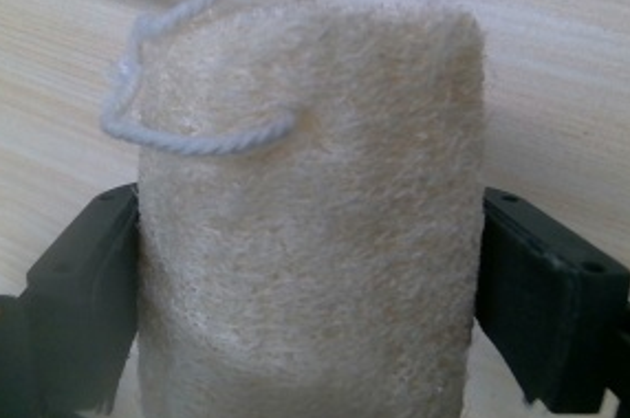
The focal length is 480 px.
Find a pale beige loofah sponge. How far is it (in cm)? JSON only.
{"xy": [311, 240], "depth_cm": 6.8}
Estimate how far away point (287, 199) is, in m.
0.067
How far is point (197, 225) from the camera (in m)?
0.071
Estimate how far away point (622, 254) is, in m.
0.143
